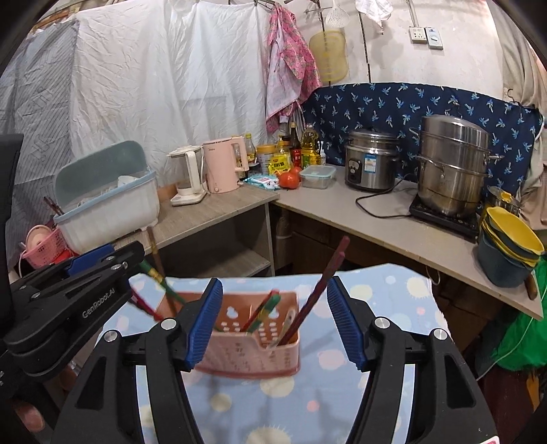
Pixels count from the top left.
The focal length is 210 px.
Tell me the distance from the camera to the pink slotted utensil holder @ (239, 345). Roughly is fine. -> 22 cm.
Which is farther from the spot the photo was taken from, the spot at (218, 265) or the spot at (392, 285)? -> The spot at (218, 265).
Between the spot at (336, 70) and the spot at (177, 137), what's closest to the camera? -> The spot at (177, 137).
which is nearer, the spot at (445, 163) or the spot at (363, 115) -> The spot at (445, 163).
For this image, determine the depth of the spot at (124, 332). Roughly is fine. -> 34 cm.
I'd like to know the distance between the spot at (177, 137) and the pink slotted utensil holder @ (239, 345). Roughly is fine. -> 91 cm.
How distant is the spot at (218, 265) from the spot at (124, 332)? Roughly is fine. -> 67 cm.
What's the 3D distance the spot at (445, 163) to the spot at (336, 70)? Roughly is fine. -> 96 cm.
